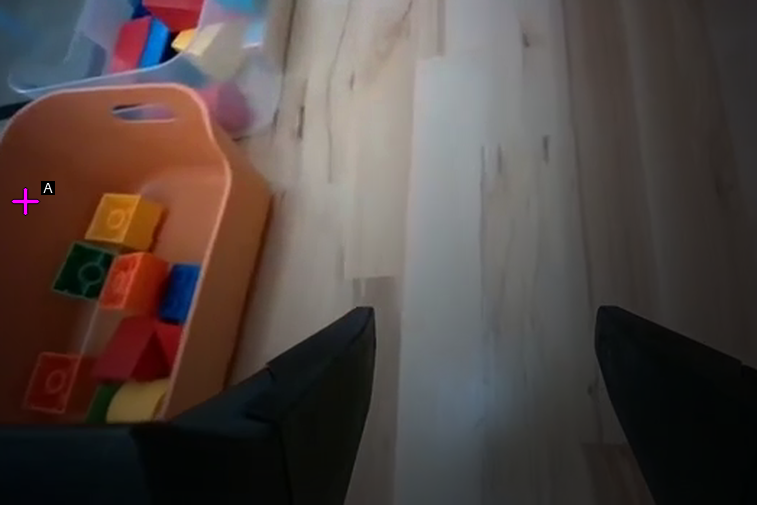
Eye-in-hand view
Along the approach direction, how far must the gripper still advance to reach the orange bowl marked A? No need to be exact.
17 cm.
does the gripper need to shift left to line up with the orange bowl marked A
Yep.
